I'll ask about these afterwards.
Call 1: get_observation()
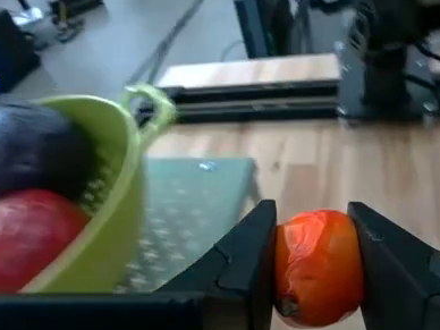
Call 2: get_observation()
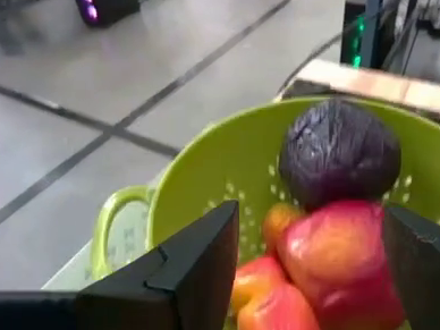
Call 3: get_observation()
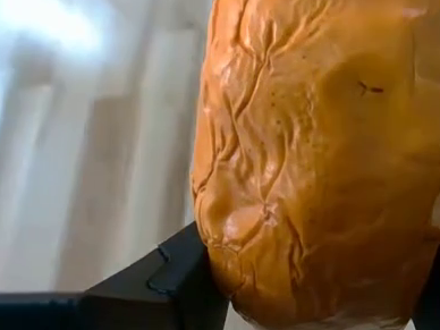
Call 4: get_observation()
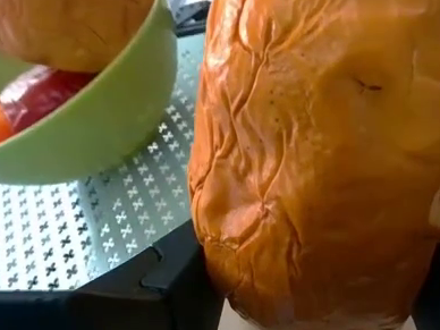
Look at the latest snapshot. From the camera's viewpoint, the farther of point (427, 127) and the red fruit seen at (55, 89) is the red fruit seen at (55, 89).
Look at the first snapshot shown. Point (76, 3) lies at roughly 4.3 m from the camera.
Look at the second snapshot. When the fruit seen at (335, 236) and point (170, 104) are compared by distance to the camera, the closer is the fruit seen at (335, 236).
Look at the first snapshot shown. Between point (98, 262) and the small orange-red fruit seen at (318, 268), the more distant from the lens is point (98, 262).
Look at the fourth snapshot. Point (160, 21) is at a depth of 0.2 m.
